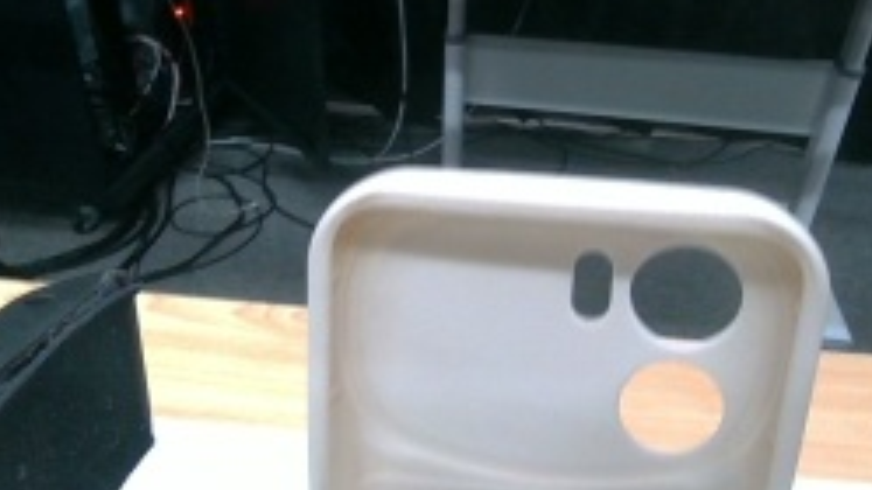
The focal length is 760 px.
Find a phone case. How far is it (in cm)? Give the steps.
Position in the image: (565, 453)
Edge pixels: (310, 428), (796, 463)
Size in the image = √((796 − 310)² + (463 − 428)²) = 487 px
Physical size ≈ 8.4 cm
Distance from the camera = focal length × physical size ÷ size in the image = 760 × 8.4 ÷ 487 = 13.1 cm
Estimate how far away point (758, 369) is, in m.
0.127
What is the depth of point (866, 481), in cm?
29.6
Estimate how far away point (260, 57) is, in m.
1.721
